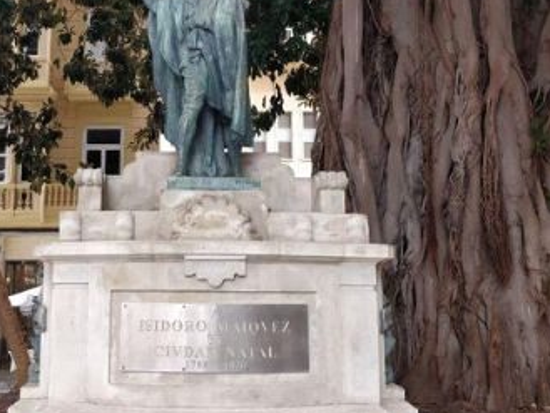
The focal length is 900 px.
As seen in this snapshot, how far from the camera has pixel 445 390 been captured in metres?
8.15

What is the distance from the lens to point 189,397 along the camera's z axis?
16.8 ft

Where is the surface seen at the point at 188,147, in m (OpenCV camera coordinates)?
(-0.57, -0.38, 5.84)

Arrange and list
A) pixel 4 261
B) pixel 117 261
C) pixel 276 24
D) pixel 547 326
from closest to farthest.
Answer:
pixel 117 261, pixel 547 326, pixel 276 24, pixel 4 261

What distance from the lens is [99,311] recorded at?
5226 millimetres

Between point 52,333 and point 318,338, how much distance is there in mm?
1583

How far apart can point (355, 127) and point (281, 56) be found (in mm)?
2255

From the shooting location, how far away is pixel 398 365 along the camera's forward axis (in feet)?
27.5

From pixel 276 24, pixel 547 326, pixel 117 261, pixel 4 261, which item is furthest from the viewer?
pixel 4 261

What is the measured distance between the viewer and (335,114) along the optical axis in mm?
8666

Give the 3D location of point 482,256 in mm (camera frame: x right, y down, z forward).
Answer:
(1803, 430, 8152)

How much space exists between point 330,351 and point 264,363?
0.42 metres

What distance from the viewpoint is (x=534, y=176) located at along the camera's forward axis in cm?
823

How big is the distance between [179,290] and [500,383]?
3725mm

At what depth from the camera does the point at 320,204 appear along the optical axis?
583 centimetres

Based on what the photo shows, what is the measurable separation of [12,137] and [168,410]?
7.97m

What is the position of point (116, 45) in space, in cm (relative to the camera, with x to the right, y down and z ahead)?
(-215, -218, 1196)

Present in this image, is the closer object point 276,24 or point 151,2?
point 151,2

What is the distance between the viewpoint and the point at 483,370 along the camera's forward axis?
7.99m

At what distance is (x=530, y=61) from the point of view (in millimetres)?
8775

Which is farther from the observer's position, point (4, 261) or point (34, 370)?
point (4, 261)

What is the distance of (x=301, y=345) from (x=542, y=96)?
14.4 feet

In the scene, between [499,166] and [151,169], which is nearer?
[151,169]
